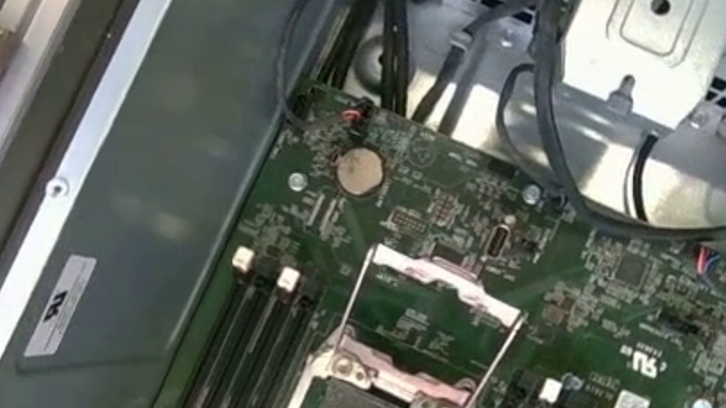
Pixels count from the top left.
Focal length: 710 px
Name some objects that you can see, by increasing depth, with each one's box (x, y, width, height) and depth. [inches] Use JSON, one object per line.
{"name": "black cable", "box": [631, 132, 29, 90], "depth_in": 12.2}
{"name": "black cable", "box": [495, 64, 63, 129], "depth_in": 12.5}

